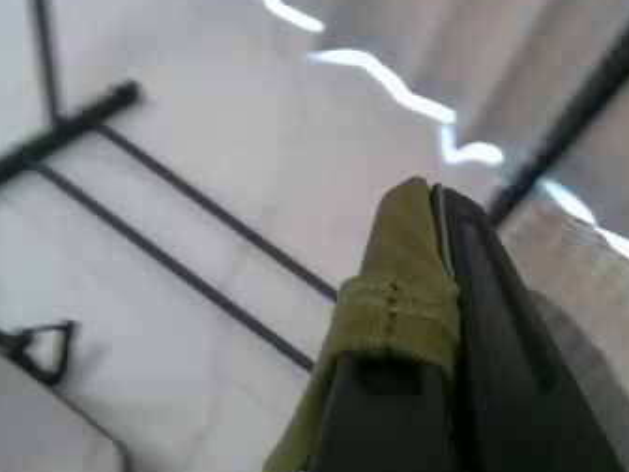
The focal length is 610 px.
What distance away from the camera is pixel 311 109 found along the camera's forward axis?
4.721 ft

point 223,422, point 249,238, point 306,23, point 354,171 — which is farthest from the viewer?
point 306,23

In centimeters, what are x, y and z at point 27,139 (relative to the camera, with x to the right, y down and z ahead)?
(-53.5, -18.1, 118.3)

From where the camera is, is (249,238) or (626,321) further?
(249,238)

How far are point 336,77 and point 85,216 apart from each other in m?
0.71

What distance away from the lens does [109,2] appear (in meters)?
1.46

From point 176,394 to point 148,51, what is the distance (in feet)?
2.65

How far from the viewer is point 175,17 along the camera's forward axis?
149.3 cm

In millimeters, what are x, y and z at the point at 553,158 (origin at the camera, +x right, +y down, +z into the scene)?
(248, -81, 610)

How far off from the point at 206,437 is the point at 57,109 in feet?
2.11

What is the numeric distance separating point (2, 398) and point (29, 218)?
1.612 ft

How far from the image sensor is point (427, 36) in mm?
1412

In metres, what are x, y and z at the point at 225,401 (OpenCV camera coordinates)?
(-0.142, 0.267, 1.002)

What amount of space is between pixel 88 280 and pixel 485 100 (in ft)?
2.97

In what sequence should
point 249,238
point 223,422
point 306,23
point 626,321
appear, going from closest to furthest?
1. point 626,321
2. point 223,422
3. point 249,238
4. point 306,23

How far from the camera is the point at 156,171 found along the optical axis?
1220 millimetres

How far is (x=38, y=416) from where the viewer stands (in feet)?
2.22

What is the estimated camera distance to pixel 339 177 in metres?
1.34

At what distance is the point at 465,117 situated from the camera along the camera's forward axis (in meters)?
1.43

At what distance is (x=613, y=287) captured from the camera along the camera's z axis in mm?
803

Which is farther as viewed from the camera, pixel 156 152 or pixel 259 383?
pixel 156 152

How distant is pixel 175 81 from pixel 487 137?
29.12 inches

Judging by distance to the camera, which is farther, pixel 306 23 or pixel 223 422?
pixel 306 23
